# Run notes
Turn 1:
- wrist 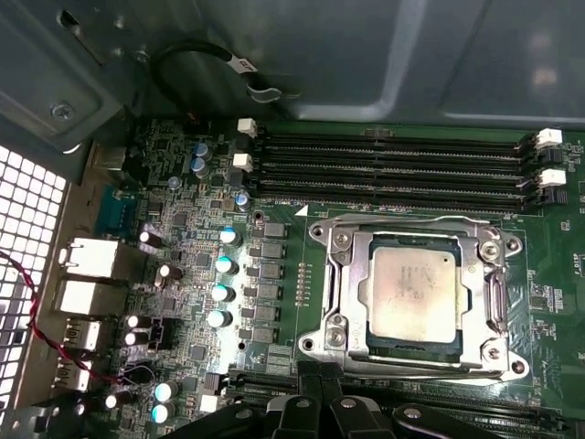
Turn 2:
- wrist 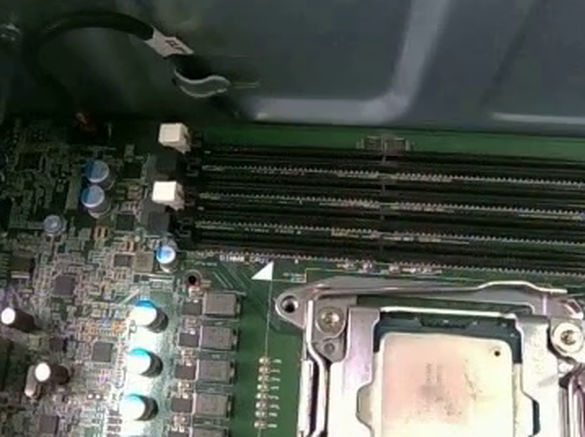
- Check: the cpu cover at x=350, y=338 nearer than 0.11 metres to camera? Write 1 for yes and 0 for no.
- 0
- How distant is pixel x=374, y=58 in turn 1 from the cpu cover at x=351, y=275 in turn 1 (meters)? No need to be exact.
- 0.10 metres.
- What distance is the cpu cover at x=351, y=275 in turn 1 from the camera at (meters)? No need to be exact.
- 0.17 metres.
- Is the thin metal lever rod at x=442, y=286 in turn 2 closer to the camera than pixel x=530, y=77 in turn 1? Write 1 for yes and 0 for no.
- 0
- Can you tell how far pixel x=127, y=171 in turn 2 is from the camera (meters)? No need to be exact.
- 0.22 metres.
